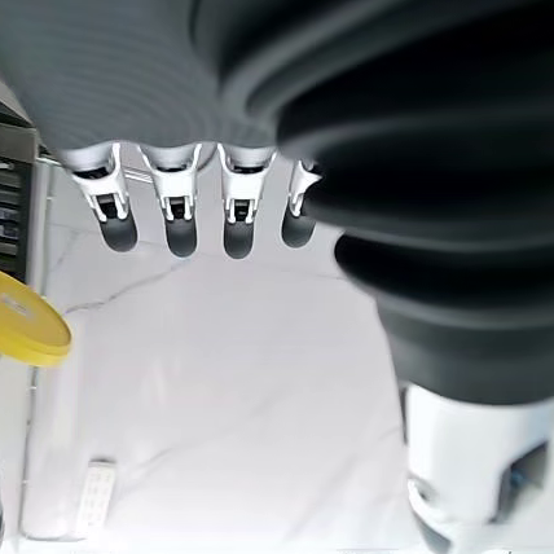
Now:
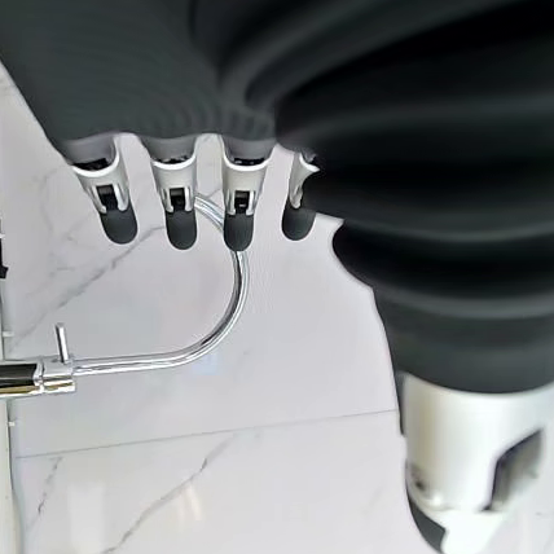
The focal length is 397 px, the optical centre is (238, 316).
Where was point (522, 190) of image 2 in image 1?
on the gripper
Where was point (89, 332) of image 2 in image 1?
hidden
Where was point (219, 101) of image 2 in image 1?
on the gripper
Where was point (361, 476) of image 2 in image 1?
[280, 316]
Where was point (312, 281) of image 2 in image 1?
[284, 164]
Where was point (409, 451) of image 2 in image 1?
on the gripper
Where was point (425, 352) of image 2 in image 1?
on the gripper
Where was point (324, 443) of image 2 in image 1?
[260, 284]
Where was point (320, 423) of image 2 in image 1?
[261, 270]
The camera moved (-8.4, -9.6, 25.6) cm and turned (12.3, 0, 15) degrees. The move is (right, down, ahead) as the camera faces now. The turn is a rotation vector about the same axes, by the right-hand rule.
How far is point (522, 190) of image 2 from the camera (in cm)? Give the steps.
In image 1: it moves with the camera, so can't triangulate
Depth by eye ≈ 4.3 cm
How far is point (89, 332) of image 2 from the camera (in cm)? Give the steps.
In image 1: hidden, so can't triangulate
Depth by eye ≈ 53.3 cm
